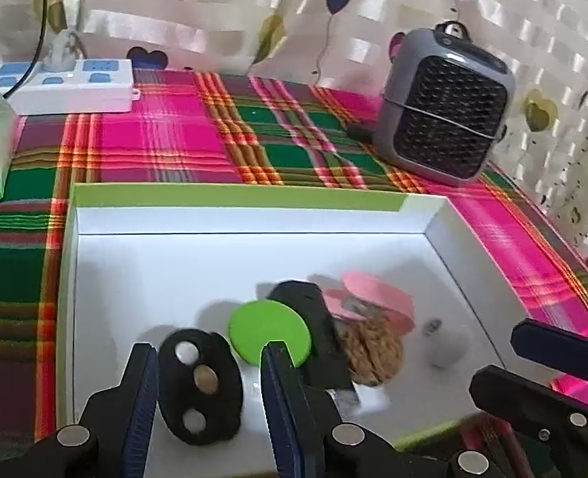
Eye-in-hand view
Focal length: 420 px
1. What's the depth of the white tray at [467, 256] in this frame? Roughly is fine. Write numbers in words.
two hundred sixty-five millimetres
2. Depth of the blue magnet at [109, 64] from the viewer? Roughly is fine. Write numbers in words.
not visible
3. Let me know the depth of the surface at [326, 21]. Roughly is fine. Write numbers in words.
four hundred thirty-one millimetres
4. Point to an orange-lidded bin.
can't see any orange-lidded bin
